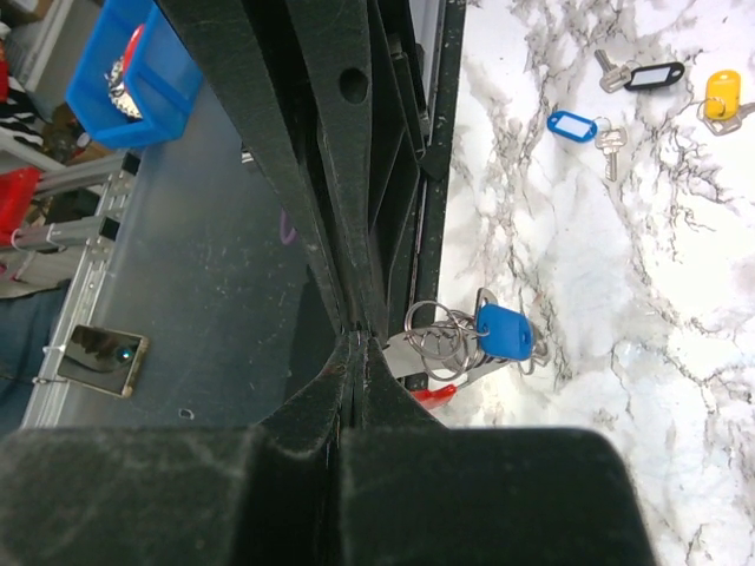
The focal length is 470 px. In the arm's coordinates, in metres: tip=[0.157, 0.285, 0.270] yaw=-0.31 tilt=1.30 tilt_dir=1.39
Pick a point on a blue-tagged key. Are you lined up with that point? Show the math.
Blue-tagged key: pixel (568, 124)
Where the gripper would land if lowered vertically: (517, 422)
Error right in the image ≈ 0.080 m
Error up in the image ≈ 0.260 m
Image right, in the arm's axes = (cos(yaw), sin(yaw)) = (cos(-0.31), sin(-0.31)) = (0.952, -0.305)
Image up, in the arm's axes = (-sin(yaw), cos(yaw)) = (0.305, 0.952)
Move = error right × image right + error up × image up = 0.080 × (0.952, -0.305) + 0.260 × (0.305, 0.952) = (0.155, 0.223) m
Target = tip + move = (0.157, 0.285) + (0.155, 0.223) = (0.312, 0.508) m
Distance to move = √(0.155² + 0.223²) = 0.272 m
Lined up (within 0.02 m)? 0.272 ≥ 0.02, so no
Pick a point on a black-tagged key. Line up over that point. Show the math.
Black-tagged key: pixel (649, 77)
Where the gripper would land if lowered vertically: (517, 422)
Error right in the image ≈ 0.151 m
Error up in the image ≈ 0.279 m
Image right, in the arm's axes = (cos(yaw), sin(yaw)) = (cos(-0.31), sin(-0.31)) = (0.952, -0.305)
Image up, in the arm's axes = (-sin(yaw), cos(yaw)) = (0.305, 0.952)
Move = error right × image right + error up × image up = 0.151 × (0.952, -0.305) + 0.279 × (0.305, 0.952) = (0.229, 0.220) m
Target = tip + move = (0.157, 0.285) + (0.229, 0.220) = (0.386, 0.505) m
Distance to move = √(0.229² + 0.220²) = 0.318 m
Already lined up (within 0.02 m)? 0.318 ≥ 0.02, so no
